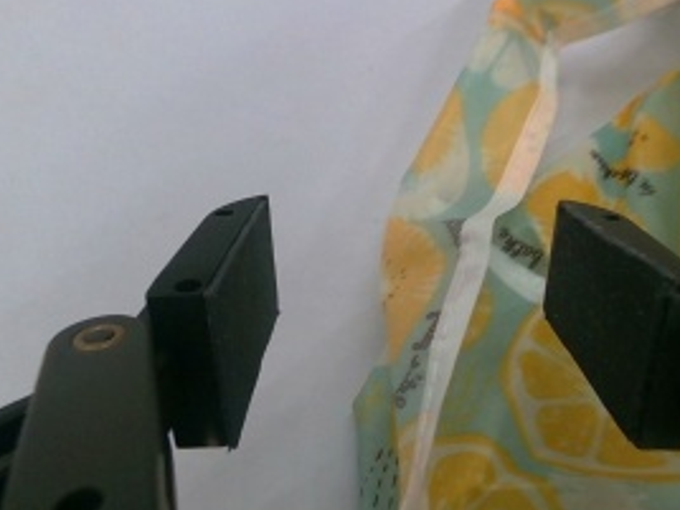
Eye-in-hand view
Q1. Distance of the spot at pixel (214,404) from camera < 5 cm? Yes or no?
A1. no

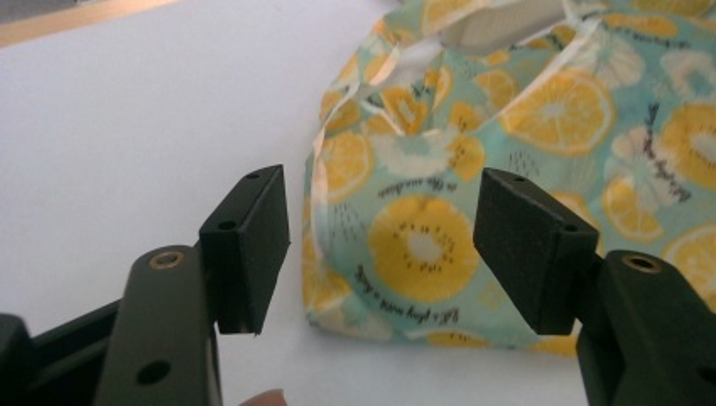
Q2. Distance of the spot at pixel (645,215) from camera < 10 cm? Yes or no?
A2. no

